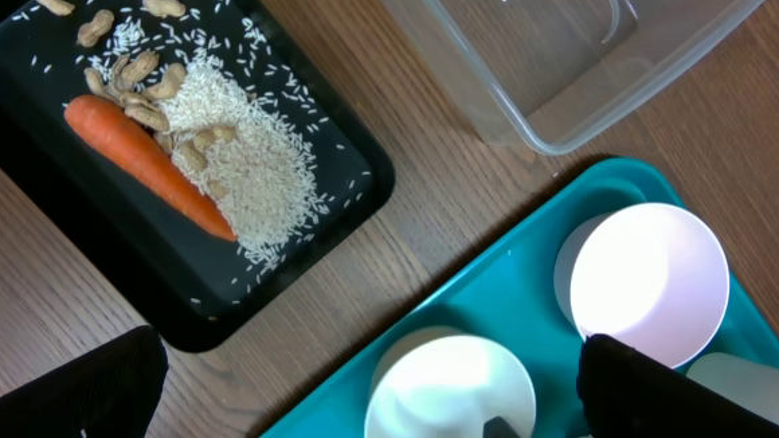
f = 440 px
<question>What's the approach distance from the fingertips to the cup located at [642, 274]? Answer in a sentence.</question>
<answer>To be level with the cup located at [642, 274], the gripper must still advance 20.3 cm.</answer>
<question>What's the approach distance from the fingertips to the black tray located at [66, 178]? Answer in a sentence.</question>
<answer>To be level with the black tray located at [66, 178], the gripper must still advance 20.3 cm.</answer>
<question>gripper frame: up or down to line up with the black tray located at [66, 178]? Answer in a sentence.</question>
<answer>In the gripper's frame, pointing straight at the black tray located at [66, 178] requires the gripper to move down.</answer>
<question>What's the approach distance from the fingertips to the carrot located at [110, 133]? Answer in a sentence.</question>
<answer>To be level with the carrot located at [110, 133], the gripper must still advance 19.7 cm.</answer>
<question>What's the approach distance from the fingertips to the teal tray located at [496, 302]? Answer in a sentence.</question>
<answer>To be level with the teal tray located at [496, 302], the gripper must still advance 19.5 cm.</answer>
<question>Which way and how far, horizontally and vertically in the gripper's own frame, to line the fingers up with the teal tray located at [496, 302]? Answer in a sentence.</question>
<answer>The in-plane displacement from the gripper axis to the teal tray located at [496, 302] amounts to 9.5 cm to the right and 14.9 cm down.</answer>
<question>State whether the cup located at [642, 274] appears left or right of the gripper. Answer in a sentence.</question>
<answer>Horizontally, the cup located at [642, 274] is offset from the gripper to the right.</answer>
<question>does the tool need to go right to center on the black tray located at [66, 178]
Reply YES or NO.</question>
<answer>NO.</answer>
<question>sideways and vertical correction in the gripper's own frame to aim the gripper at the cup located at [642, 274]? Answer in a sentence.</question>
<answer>To line the gripper up with the cup located at [642, 274] in its own frame, it should move 20.7 cm to the right and 12.8 cm down.</answer>
